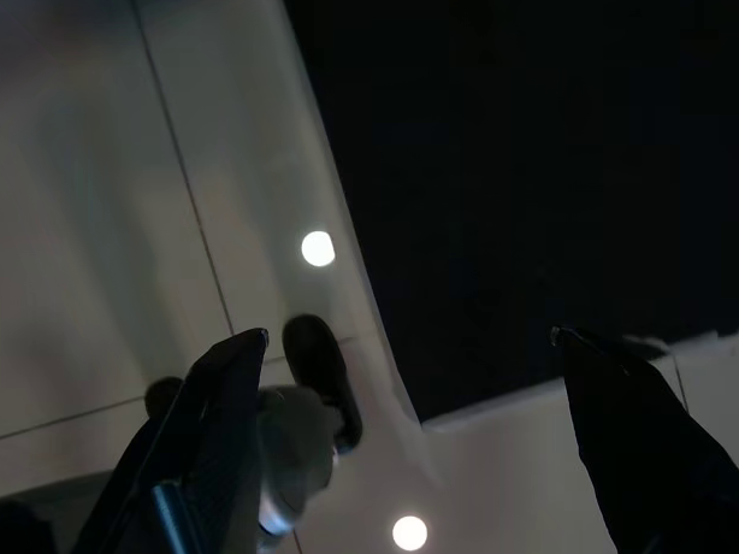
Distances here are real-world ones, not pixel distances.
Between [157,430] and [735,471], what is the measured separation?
3.23 inches

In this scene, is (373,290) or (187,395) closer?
(187,395)

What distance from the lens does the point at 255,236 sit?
653 mm

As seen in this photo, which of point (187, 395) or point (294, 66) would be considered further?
point (294, 66)

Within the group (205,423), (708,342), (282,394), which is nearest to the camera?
(205,423)

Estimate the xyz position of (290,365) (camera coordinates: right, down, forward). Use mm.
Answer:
(-105, 117, 654)

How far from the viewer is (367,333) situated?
0.65 meters

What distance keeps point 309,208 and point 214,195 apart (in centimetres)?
13.4

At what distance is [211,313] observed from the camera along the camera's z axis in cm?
65.5

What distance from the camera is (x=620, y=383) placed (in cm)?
8.4

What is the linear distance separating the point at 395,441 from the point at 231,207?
378mm

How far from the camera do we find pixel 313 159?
644 mm

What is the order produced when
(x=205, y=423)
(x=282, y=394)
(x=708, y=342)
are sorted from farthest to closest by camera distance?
(x=708, y=342), (x=282, y=394), (x=205, y=423)

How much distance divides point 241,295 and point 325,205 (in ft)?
0.54

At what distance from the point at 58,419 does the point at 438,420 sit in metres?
0.53

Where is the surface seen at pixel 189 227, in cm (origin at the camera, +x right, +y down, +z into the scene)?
(-24.4, -6.8, 66.5)

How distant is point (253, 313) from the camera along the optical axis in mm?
650

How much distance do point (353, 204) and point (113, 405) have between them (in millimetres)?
428

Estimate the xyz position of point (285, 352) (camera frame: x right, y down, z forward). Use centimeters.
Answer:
(-11.1, 9.9, 65.1)

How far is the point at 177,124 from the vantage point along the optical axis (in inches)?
26.66

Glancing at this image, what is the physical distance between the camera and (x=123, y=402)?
0.67 m

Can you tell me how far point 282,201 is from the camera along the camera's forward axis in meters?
0.65
